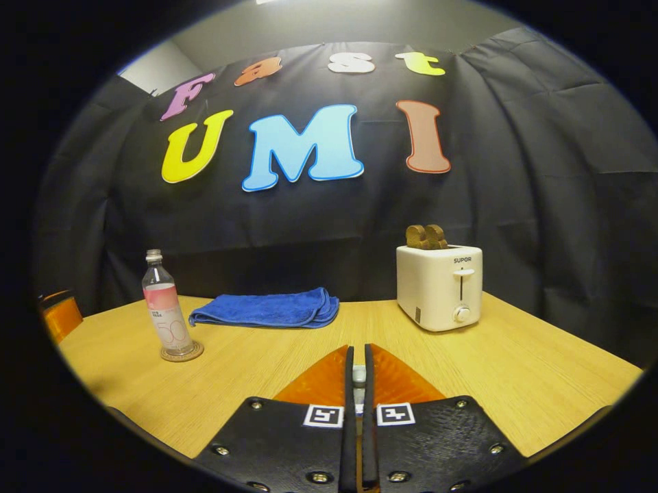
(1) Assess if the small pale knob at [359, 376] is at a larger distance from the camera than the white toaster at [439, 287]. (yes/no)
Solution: No
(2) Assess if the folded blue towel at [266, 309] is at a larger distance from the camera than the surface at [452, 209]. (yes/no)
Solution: No
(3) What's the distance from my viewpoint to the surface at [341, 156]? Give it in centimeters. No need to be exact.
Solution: The surface at [341, 156] sits about 57 centimeters away.
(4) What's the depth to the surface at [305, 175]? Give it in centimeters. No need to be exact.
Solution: The depth is 57 centimeters.
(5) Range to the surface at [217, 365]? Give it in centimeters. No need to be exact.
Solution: Estimated at 26 centimeters.
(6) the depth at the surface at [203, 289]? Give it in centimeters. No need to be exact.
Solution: Roughly 63 centimeters.
